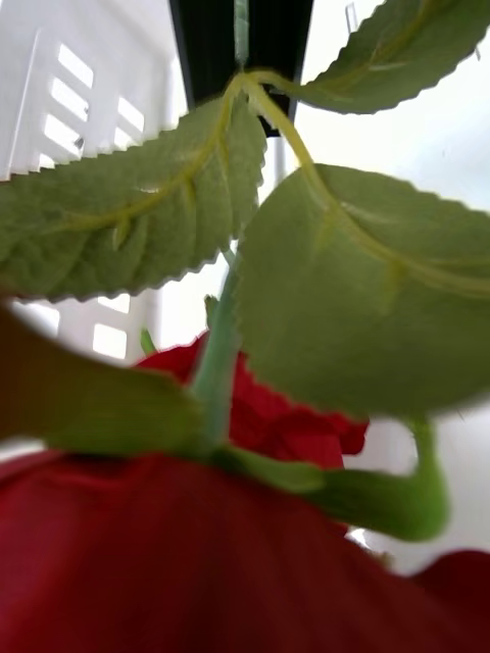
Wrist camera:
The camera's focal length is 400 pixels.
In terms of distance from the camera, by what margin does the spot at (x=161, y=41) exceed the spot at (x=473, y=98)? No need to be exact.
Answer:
4 in
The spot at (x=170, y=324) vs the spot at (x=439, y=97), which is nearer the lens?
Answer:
the spot at (x=439, y=97)
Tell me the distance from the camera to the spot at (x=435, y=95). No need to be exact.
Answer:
7 in
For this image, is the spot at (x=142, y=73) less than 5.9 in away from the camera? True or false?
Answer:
false
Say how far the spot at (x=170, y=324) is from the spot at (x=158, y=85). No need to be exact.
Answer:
7 in
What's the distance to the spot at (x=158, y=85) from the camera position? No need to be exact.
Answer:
11 in
